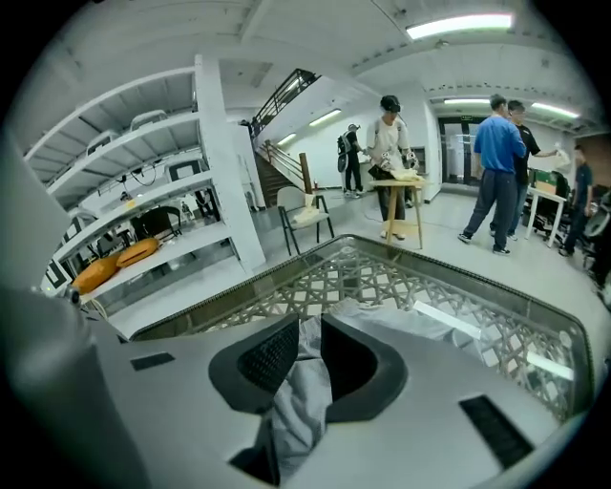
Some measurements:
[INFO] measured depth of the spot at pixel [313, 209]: 1.60 m.
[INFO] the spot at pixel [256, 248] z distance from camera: 1.59 m.
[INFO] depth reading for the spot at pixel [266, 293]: 0.27 m.
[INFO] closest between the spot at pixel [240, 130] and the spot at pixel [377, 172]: The spot at pixel [377, 172].
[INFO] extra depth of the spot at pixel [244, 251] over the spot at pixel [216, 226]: 0.35 m.
